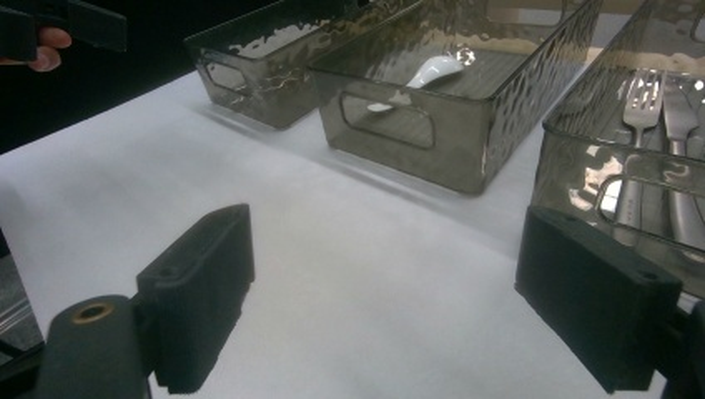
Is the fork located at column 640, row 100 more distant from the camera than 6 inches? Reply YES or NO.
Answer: YES
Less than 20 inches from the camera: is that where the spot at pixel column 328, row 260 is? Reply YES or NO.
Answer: YES
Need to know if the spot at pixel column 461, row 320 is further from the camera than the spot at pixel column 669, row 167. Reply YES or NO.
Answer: YES
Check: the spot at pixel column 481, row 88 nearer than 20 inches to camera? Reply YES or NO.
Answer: YES
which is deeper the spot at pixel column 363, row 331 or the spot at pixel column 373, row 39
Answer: the spot at pixel column 373, row 39
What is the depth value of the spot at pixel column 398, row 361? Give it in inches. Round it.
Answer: 7 inches
